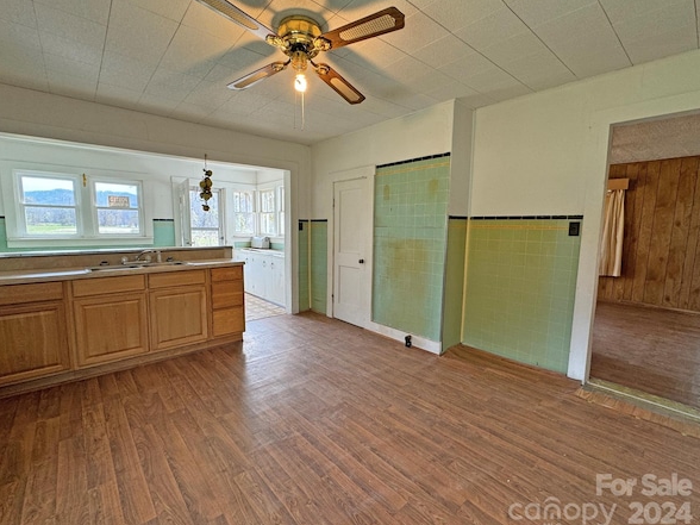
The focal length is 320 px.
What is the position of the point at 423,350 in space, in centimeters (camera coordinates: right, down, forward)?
(77, 94, 340)

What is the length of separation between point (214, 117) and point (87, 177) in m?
2.94

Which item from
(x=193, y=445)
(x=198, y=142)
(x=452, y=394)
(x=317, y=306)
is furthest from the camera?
(x=317, y=306)

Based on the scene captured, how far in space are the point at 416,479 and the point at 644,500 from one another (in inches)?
43.0

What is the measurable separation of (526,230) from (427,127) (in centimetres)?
139

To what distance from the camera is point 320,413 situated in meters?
2.23

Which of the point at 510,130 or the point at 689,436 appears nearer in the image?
the point at 689,436

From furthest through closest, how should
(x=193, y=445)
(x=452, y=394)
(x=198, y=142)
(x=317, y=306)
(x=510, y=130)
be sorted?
1. (x=317, y=306)
2. (x=198, y=142)
3. (x=510, y=130)
4. (x=452, y=394)
5. (x=193, y=445)

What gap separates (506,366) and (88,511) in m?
3.13

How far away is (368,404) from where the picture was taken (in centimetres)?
236

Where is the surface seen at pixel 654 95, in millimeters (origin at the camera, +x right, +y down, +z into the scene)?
(2157, -1185, 2340)

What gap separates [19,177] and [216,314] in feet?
12.5

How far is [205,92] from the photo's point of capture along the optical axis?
276 centimetres

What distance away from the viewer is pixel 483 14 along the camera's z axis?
1792 millimetres

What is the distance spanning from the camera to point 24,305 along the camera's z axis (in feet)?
7.57

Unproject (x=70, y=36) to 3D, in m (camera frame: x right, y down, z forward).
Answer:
(-1.75, -1.42, 1.92)

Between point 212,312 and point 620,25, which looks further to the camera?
point 212,312

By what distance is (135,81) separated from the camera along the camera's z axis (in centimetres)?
254

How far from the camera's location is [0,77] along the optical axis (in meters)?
2.45

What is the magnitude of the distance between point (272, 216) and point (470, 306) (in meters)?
4.12

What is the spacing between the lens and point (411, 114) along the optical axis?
3.38m

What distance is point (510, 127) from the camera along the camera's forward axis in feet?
10.1
